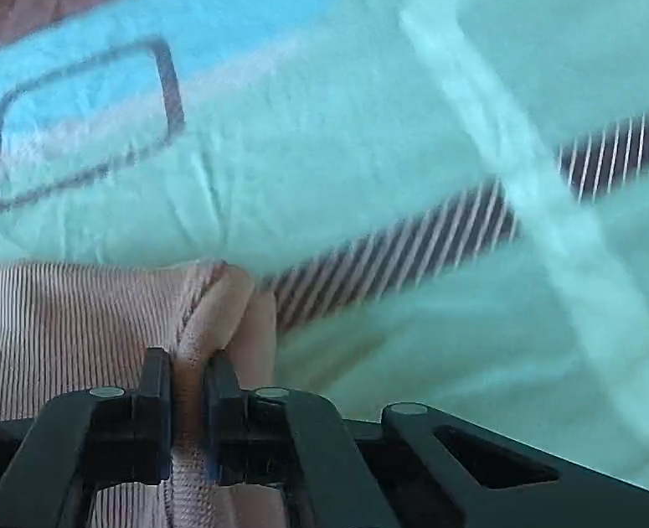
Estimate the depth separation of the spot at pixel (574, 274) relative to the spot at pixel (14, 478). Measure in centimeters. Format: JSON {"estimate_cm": 12.2}
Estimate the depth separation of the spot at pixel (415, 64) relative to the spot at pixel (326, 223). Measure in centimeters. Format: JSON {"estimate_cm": 4.1}
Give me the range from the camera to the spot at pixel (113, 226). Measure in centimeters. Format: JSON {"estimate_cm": 23.7}
